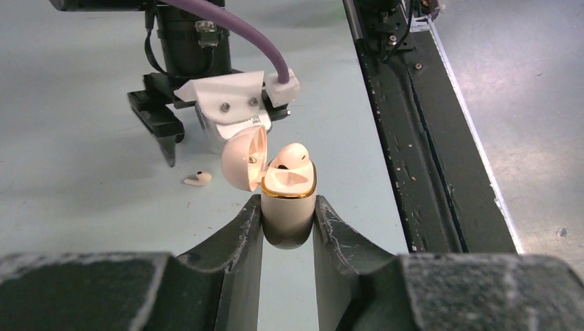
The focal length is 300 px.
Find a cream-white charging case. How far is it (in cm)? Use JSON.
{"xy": [286, 183], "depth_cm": 11.9}
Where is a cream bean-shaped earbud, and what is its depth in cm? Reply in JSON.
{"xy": [293, 158], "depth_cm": 12.7}
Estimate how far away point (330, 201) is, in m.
0.350
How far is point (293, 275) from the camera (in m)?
0.316
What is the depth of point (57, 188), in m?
0.339
